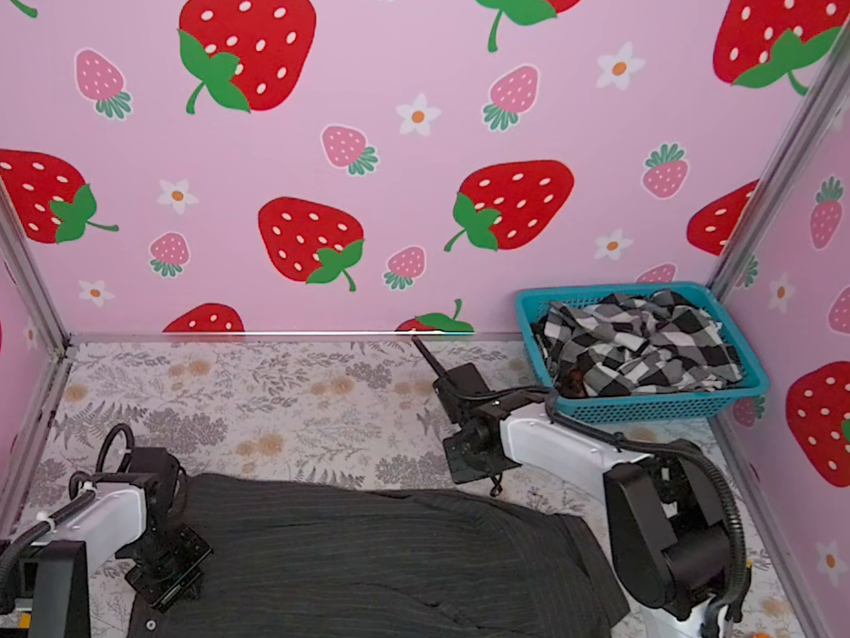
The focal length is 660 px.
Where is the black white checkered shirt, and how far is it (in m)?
(597, 347), 1.077 m
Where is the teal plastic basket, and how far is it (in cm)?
(597, 348), 107.7 cm
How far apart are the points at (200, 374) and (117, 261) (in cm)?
23.6
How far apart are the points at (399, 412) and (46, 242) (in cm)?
65.5
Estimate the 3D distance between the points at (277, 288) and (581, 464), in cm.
69.6
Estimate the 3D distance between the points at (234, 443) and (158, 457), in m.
0.292
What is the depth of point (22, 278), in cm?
112.4
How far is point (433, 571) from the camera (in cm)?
93.1
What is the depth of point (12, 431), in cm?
114.8
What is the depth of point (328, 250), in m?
1.131
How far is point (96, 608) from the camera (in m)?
0.912
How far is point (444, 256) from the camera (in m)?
1.144
